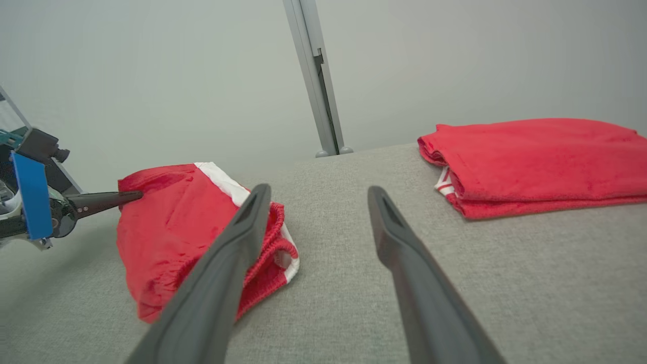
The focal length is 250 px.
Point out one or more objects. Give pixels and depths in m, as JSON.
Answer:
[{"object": "grey metal post", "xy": [314, 75], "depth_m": 0.605}]

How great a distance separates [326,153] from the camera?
0.710 metres

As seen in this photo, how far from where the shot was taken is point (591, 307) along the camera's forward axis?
138 mm

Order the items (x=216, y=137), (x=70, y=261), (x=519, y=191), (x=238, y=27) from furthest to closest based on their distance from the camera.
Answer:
(x=216, y=137) > (x=238, y=27) > (x=70, y=261) > (x=519, y=191)

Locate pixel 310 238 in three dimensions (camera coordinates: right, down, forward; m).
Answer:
(-0.011, 0.057, 0.236)

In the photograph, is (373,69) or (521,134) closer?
(521,134)

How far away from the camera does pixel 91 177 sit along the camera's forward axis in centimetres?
89.2

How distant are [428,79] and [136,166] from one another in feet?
3.057

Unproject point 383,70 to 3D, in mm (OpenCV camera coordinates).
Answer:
(144, -252, 574)

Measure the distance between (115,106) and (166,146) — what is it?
0.175 metres

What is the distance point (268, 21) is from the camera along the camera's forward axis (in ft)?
1.801

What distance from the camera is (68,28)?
0.605 metres

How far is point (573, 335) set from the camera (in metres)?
0.130

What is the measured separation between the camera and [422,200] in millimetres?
248

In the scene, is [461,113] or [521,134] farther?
[461,113]

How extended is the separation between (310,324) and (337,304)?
0.023m

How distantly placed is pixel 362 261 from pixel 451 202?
104 mm

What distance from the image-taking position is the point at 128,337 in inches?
7.48
